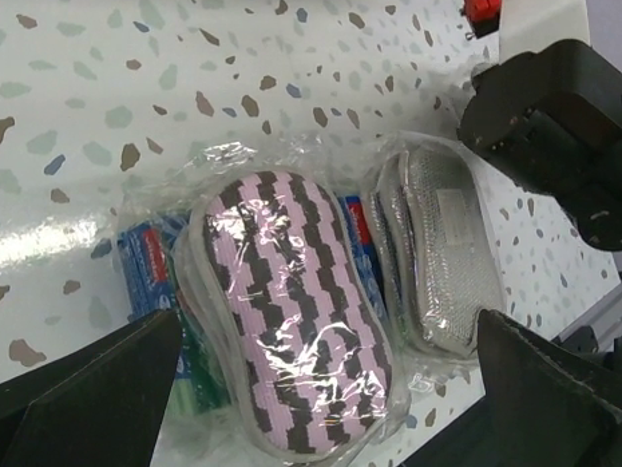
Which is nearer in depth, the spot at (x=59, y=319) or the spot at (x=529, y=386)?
The closer one is the spot at (x=529, y=386).

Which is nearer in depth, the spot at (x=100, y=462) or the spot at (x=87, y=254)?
The closer one is the spot at (x=100, y=462).

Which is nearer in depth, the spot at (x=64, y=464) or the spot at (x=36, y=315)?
The closer one is the spot at (x=64, y=464).

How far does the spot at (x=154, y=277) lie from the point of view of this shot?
Approximately 29.9cm.

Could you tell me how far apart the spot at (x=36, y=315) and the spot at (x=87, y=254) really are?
About 4.4cm, straight-line.

